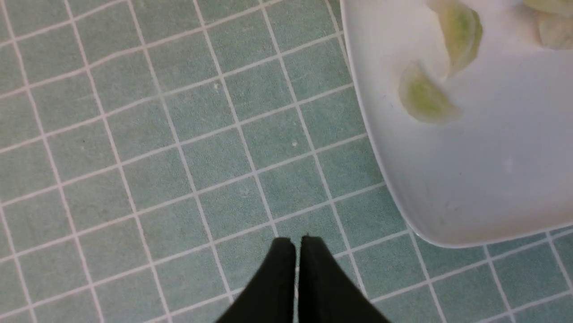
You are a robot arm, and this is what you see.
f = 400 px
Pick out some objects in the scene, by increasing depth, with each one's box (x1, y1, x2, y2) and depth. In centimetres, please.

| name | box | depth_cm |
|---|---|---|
| yellow-green fruit slice | [539, 13, 573, 50] | 28.8 |
| white plate | [341, 0, 573, 248] | 30.1 |
| yellow-green fruit slice | [428, 0, 483, 77] | 30.2 |
| yellow-green fruit slice | [398, 62, 461, 124] | 30.3 |

